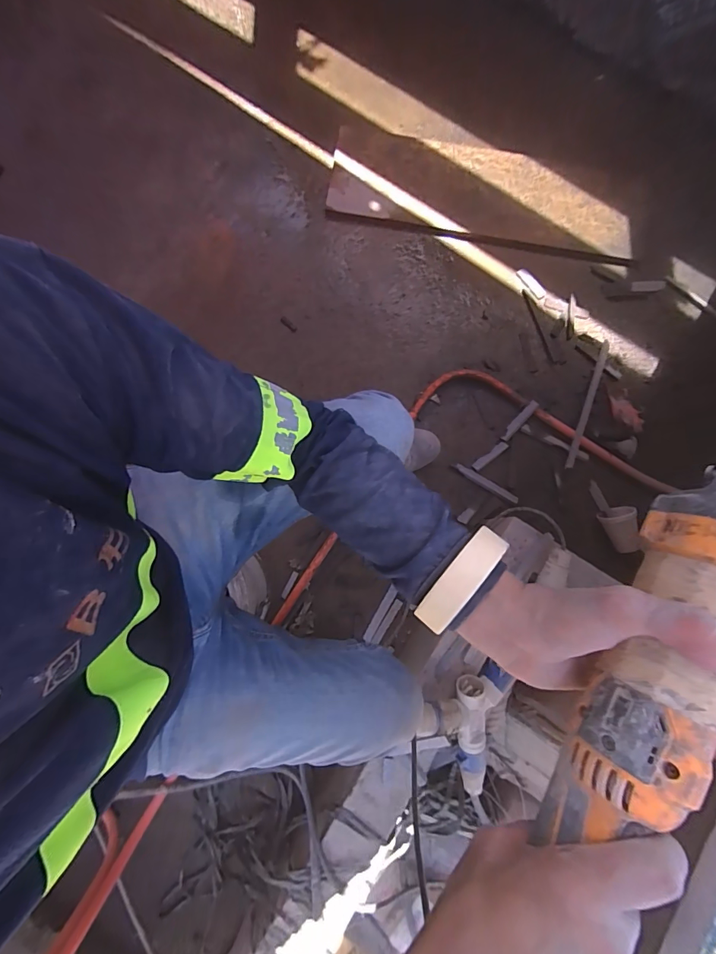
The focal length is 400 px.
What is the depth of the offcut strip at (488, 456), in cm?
99.1
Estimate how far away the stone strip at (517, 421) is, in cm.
99.2
